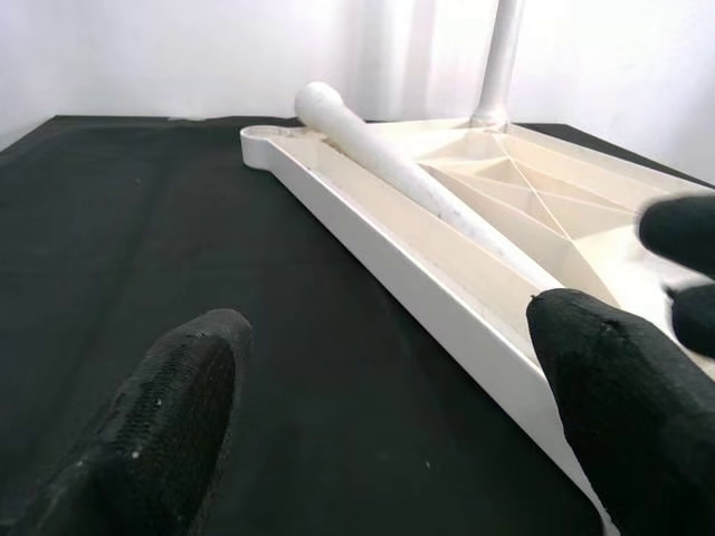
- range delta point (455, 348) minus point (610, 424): 14.5 centimetres
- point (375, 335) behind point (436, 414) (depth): 4.3 centimetres
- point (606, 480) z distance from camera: 7.1 centimetres
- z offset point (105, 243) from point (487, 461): 12.9 centimetres
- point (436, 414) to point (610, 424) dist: 13.9 centimetres
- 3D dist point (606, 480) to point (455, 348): 14.3 centimetres
